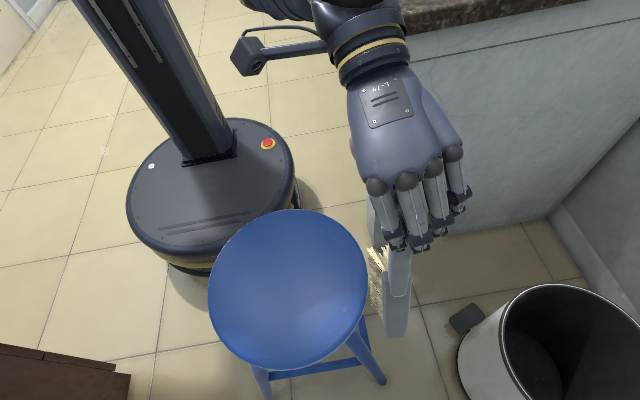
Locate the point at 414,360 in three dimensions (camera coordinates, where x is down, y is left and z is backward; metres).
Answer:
(0.438, -0.258, -0.858)

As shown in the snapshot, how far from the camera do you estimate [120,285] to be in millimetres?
1091

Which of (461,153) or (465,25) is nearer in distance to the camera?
(461,153)

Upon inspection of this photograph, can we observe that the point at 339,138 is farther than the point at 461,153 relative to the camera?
Yes

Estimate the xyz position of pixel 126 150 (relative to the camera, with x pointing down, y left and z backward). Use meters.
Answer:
(-0.233, 0.910, -1.477)

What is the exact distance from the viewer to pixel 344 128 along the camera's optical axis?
1383mm

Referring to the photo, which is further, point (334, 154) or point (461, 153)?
point (334, 154)

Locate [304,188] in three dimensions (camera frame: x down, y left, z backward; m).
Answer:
(-0.045, 0.061, -1.227)

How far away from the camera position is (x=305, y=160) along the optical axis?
1307mm

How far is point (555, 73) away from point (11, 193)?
2.002 metres

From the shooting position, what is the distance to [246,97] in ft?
5.215

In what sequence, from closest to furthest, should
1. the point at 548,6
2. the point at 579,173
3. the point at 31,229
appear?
1. the point at 548,6
2. the point at 579,173
3. the point at 31,229

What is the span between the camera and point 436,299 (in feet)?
3.080

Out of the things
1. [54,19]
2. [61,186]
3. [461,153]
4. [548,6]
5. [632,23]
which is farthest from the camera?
[54,19]

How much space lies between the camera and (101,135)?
1561mm

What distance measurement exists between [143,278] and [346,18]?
3.746 feet

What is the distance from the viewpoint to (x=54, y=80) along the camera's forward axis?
1.911 meters

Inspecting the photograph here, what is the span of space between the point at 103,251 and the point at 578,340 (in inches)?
57.76

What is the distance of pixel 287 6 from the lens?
13.10 inches

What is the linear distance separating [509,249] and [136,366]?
3.932 ft

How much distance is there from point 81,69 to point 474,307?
2.450 m

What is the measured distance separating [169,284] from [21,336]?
49.6 cm

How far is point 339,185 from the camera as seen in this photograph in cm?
121.5
